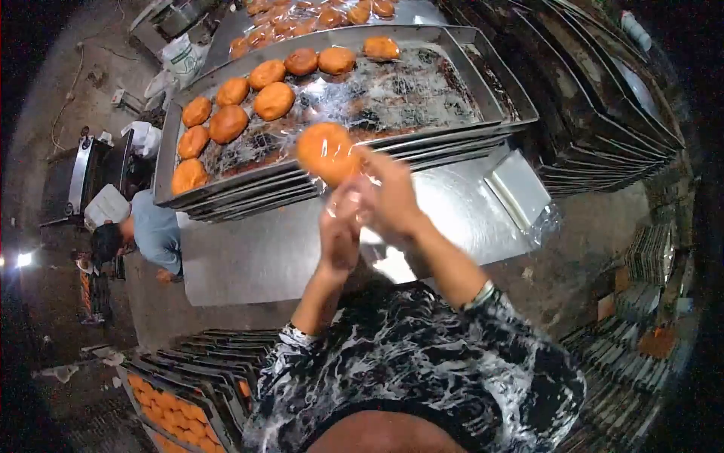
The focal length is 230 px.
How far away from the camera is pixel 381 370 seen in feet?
0.71

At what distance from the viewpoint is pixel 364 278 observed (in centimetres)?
58.6

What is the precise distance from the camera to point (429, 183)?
0.61 meters

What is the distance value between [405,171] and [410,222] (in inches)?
2.67

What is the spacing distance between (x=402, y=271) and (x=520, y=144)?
539 mm

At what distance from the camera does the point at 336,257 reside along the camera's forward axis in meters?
0.31

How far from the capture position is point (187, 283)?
663 mm

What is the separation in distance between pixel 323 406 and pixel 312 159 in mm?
301

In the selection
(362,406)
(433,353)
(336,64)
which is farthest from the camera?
(336,64)

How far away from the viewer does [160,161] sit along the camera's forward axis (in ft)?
1.36

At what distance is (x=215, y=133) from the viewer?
0.41 metres

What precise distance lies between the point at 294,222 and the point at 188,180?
31.6 cm

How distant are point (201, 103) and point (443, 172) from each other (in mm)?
700

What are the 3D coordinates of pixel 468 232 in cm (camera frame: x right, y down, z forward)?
(30.3, 0.1, 58.4)

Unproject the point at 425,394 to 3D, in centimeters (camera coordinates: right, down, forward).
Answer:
(6.0, 14.3, 16.2)

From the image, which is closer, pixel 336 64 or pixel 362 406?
pixel 362 406

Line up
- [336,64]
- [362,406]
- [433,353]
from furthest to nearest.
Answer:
[336,64] → [433,353] → [362,406]

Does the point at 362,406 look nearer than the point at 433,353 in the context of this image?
Yes

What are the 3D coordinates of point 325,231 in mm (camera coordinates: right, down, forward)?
(-43, -1, 309)

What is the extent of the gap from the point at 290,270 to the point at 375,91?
524 mm

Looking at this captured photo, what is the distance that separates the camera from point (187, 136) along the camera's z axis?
42.4 cm

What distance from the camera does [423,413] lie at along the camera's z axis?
0.472 feet
